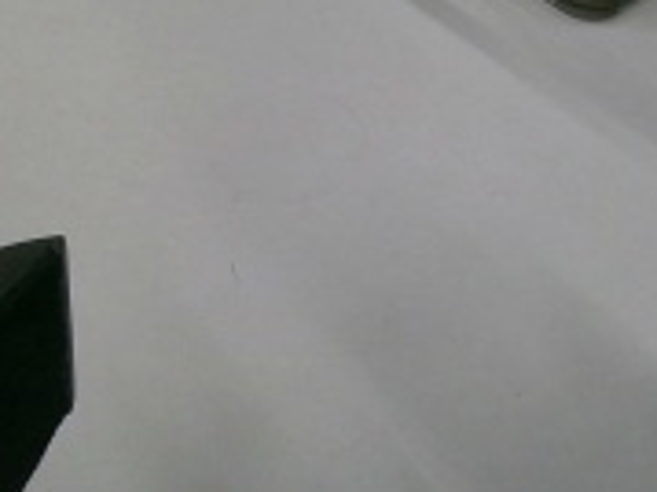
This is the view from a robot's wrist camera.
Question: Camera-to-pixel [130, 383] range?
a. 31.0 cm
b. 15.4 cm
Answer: b

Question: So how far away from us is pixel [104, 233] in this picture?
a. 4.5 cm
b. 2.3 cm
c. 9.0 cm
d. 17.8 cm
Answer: d

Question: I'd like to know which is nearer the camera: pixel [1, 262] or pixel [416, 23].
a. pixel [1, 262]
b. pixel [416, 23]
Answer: a

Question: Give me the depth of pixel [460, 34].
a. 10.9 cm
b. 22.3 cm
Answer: b

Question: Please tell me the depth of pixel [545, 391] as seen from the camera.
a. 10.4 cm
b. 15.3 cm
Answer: b

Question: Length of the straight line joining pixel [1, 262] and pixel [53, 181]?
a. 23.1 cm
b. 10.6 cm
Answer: b

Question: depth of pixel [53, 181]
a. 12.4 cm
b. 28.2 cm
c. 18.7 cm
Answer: c

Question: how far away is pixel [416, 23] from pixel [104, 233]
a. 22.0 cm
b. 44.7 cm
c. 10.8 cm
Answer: c

